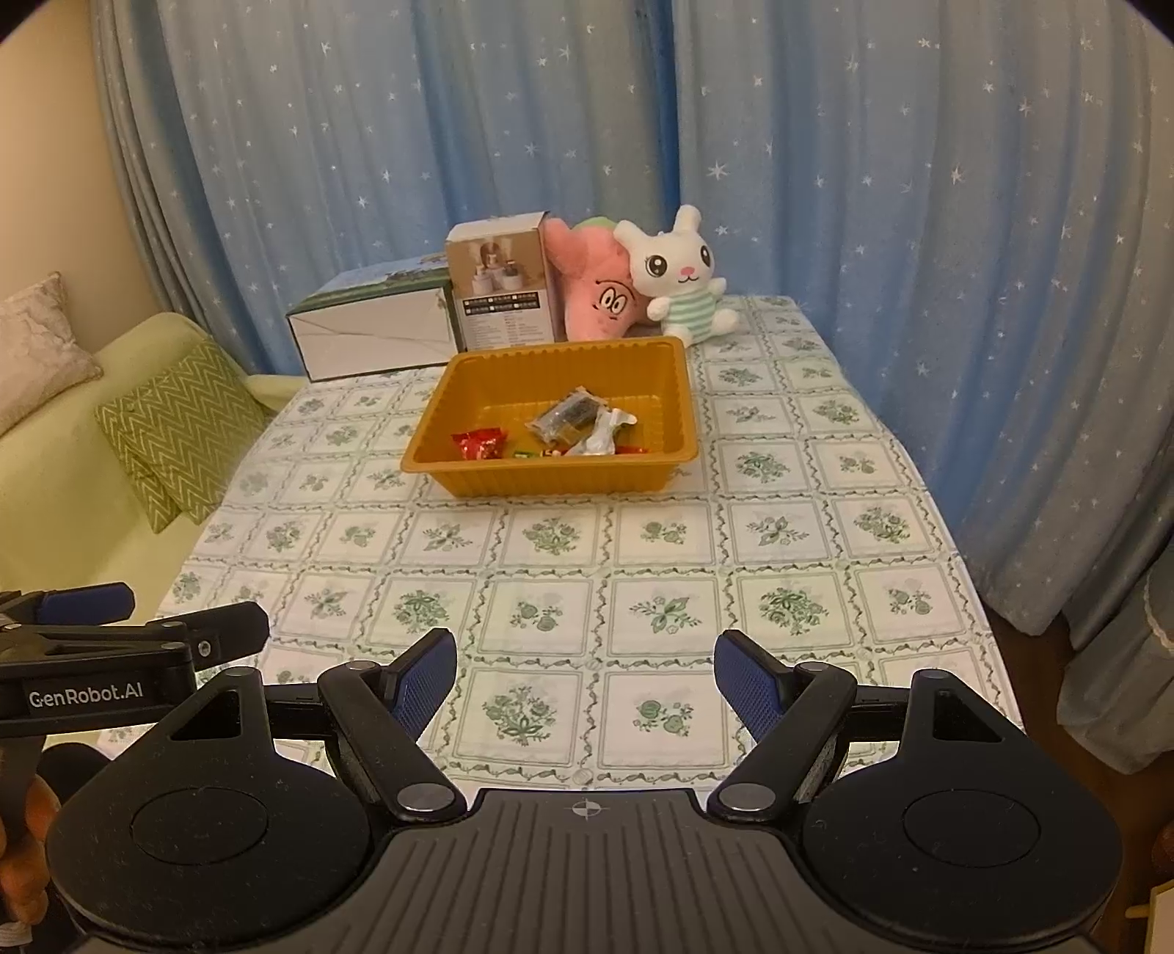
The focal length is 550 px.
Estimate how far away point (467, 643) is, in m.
0.412
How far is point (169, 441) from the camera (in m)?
1.056
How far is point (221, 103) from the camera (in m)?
0.843
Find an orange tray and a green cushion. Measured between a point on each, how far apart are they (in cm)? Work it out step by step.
Orange tray: pixel (642, 376), depth ≈ 61.1 cm
Green cushion: pixel (181, 432), depth ≈ 108.2 cm
Gap in the image plane ≈ 106.7 cm
Depth gap = 108.2 − 61.1 = 47.1 cm
Distance = √(gap in the image plane² + depth gap²) = √(106.7² + 47.1²) = 116.6 cm
